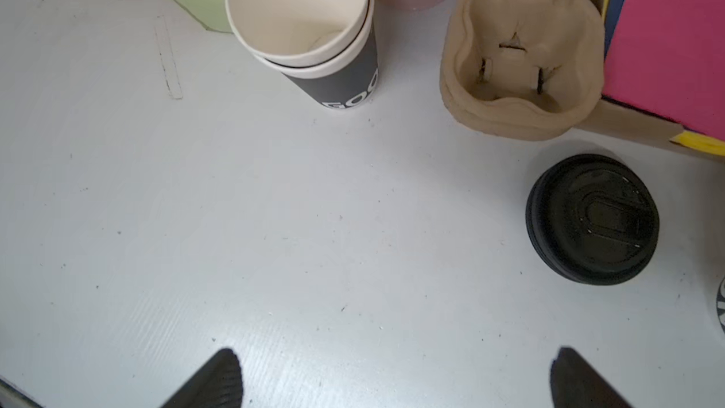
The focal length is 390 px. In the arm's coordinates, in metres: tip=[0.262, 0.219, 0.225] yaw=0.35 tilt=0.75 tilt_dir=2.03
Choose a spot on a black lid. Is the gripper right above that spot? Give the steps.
Black lid: at (590, 204)
Where the gripper would land: (417, 309)
Offset right in the image ≈ 0.127 m
Offset up in the image ≈ 0.070 m
Image right, in the arm's axes = (cos(yaw), sin(yaw)) = (cos(0.35), sin(0.35)) = (0.939, 0.343)
Image up, in the arm's axes = (-sin(yaw), cos(yaw)) = (-0.343, 0.939)
Move = offset right × image right + offset up × image up = 0.127 × (0.939, 0.343) + 0.070 × (-0.343, 0.939) = (0.095, 0.109) m
Target = tip + move = (0.262, 0.219) + (0.095, 0.109) = (0.357, 0.328) m
Length of the move = √(0.095² + 0.109²) = 0.145 m
Lined up (within 0.02 m)? 0.145 ≥ 0.02, so no
